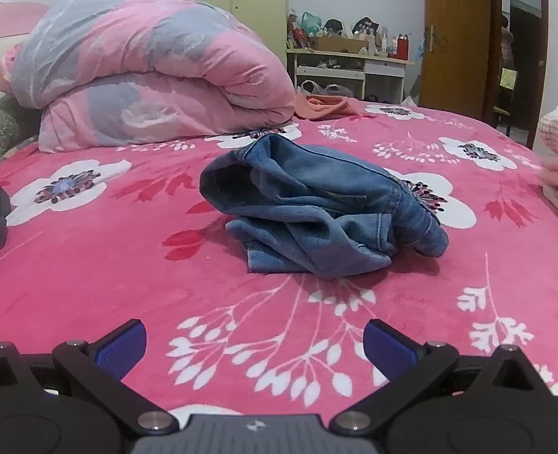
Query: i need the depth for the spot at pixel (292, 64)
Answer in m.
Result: Roughly 2.088 metres.
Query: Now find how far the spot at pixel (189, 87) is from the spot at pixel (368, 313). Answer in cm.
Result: 65.5 centimetres
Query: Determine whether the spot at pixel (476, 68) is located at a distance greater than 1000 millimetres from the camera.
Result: Yes
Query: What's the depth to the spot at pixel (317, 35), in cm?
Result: Looks like 201.3 centimetres.
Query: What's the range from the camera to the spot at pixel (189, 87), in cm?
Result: It's roughly 71.7 centimetres from the lens.
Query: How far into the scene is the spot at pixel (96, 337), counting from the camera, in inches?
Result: Close to 9.7 inches.
